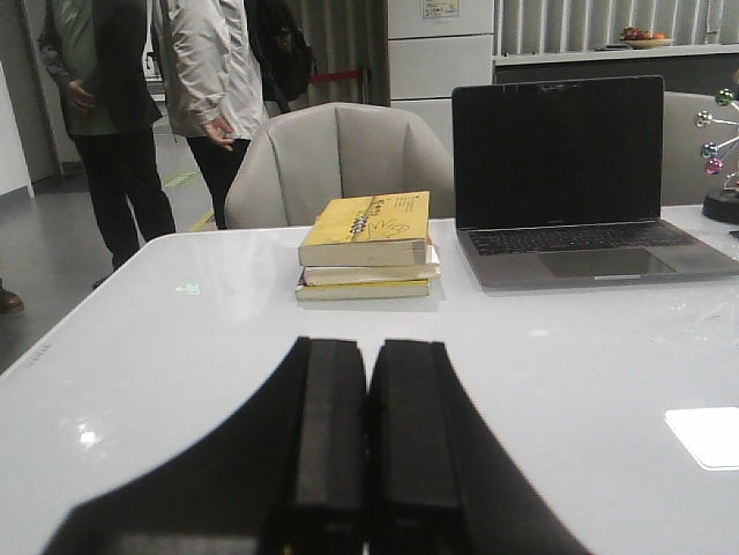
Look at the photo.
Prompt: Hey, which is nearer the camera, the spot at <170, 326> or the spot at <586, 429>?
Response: The spot at <586, 429> is the nearer one.

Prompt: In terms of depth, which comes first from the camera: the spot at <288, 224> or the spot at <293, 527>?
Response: The spot at <293, 527>, I think.

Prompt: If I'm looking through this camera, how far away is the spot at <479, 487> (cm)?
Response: Maybe 7.4 cm.

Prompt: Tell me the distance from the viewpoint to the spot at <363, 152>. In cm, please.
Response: I'd estimate 116.8 cm.

